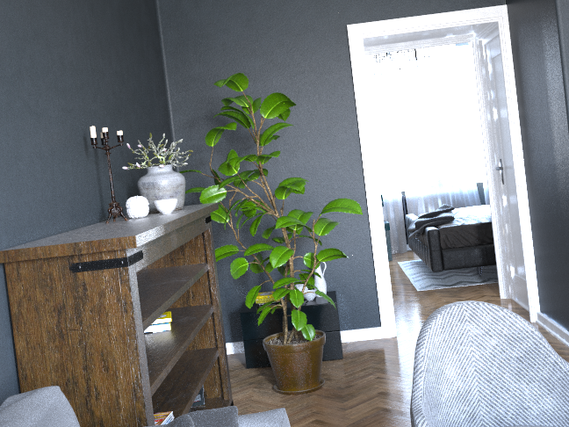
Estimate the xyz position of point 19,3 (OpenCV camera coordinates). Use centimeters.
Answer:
(-102, -80, 296)

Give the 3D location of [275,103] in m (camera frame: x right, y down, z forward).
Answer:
(-0.05, -0.64, 4.47)

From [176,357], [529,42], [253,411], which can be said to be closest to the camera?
[176,357]

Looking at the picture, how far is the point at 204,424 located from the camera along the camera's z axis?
217 cm

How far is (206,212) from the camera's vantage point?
3941mm

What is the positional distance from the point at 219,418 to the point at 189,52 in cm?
390

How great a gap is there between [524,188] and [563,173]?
901mm

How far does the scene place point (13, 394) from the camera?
256cm

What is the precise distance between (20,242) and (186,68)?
315cm

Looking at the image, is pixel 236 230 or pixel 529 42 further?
pixel 236 230

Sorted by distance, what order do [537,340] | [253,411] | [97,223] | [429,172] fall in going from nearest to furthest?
[537,340] < [97,223] < [253,411] < [429,172]

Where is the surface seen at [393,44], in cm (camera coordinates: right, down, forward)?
(91, -141, 647)

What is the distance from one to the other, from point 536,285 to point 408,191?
4.63m

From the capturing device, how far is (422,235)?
7786 mm

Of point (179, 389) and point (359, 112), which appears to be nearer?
point (179, 389)

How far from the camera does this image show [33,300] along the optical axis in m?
2.54

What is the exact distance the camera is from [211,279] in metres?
4.28

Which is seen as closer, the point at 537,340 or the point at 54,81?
the point at 537,340

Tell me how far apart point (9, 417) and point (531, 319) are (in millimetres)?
4407

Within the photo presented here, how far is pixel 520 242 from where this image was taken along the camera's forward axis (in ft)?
19.9

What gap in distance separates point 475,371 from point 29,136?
1812 millimetres

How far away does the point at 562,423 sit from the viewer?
2.51 metres

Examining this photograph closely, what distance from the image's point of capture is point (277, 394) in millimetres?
4609
